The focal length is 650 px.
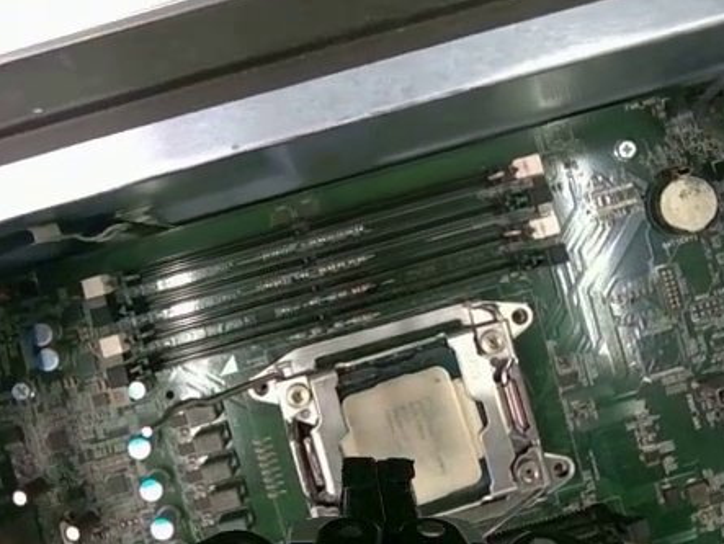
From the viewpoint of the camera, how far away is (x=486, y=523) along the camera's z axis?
231 mm

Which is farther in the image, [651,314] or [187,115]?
[651,314]

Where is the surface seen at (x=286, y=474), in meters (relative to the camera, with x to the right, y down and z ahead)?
(-0.027, 0.071, 0.231)

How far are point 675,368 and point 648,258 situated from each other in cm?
4.0

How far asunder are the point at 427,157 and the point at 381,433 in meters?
0.096

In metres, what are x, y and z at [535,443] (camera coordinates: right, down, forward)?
(0.059, 0.059, 0.229)

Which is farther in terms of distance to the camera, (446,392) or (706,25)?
(446,392)

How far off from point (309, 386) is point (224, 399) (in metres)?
0.031

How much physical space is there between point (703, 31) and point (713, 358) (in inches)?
7.22

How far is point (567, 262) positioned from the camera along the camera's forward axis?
0.767 ft

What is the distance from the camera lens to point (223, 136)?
0.259ft

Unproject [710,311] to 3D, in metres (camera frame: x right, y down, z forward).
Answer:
(0.123, 0.014, 0.235)

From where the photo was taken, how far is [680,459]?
23.6 cm

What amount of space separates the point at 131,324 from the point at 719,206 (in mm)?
210

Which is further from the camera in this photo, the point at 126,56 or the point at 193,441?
the point at 193,441

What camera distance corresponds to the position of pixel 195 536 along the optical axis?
0.230 m

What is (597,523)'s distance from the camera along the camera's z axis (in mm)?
229

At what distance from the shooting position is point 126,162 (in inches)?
3.10

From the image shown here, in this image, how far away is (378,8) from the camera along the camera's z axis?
0.256ft

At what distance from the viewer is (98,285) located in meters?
0.207

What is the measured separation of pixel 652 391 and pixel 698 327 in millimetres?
28
